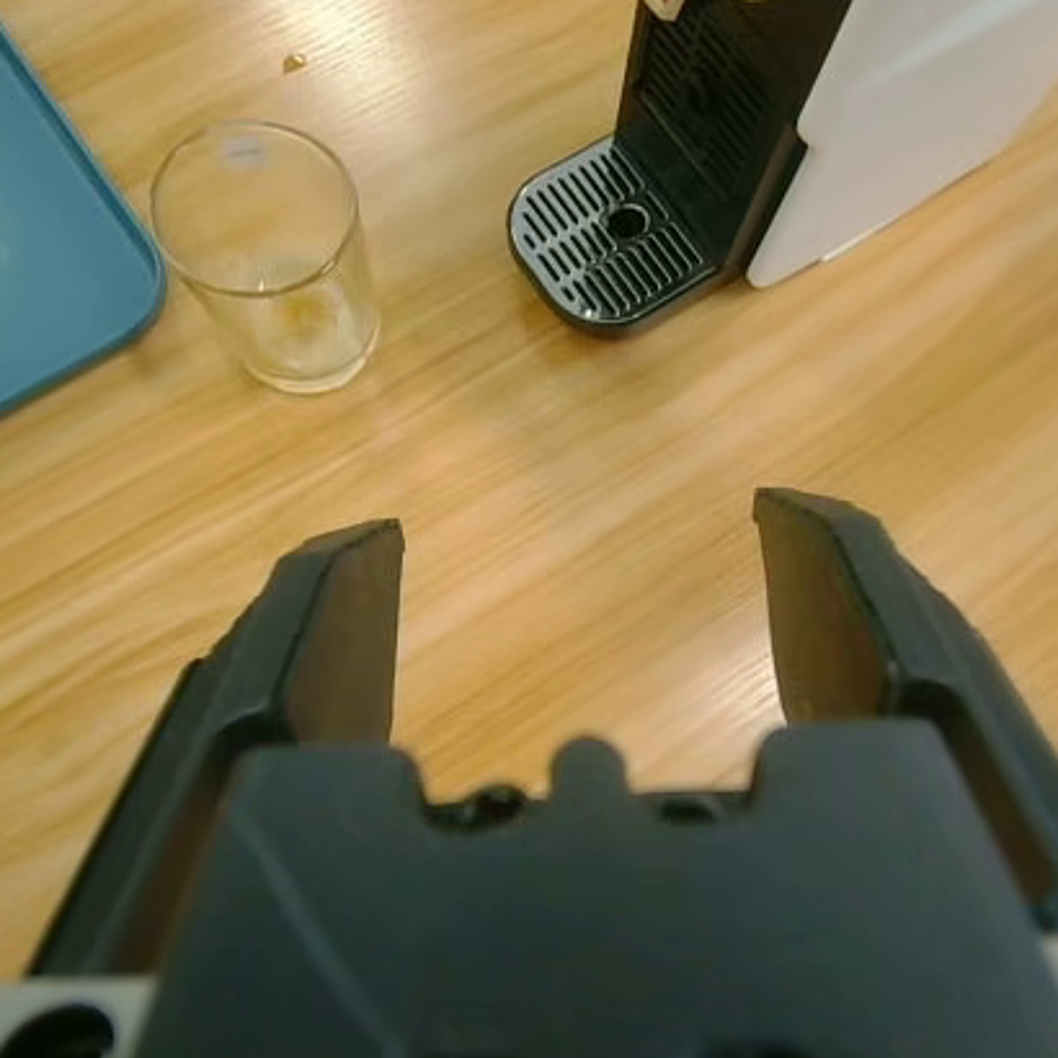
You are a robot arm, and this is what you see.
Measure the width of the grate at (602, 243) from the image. roughly 7.0cm
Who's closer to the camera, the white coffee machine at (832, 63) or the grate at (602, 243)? That would be the white coffee machine.
